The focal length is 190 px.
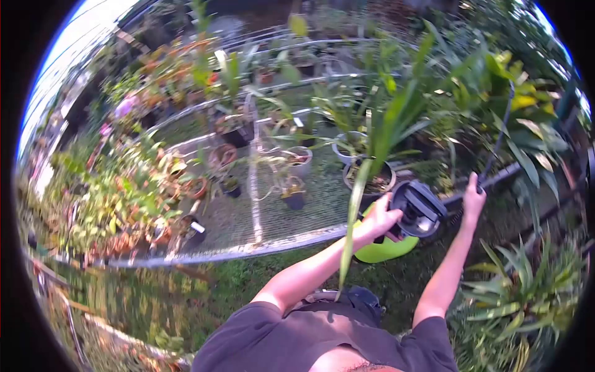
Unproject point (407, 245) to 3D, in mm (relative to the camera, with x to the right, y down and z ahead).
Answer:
(275, 153, 466)

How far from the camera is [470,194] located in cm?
34.0

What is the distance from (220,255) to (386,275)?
3.834ft

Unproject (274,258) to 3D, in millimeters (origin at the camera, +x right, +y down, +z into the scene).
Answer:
(-280, 552, 1477)

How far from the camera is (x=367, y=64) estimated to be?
1.48 meters

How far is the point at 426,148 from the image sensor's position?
969 millimetres

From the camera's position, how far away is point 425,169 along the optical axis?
91.1 centimetres

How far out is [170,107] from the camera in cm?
144.7

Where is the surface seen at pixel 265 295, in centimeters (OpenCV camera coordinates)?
(-9.0, 22.1, 34.9)

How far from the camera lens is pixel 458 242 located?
338mm

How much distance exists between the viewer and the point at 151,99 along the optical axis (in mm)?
1221

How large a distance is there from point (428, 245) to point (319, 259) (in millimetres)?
1263

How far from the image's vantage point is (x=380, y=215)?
1.215 feet

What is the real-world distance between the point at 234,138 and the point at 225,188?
1.026 feet

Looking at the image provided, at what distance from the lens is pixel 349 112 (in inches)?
39.71

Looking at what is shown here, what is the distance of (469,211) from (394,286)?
1172 mm
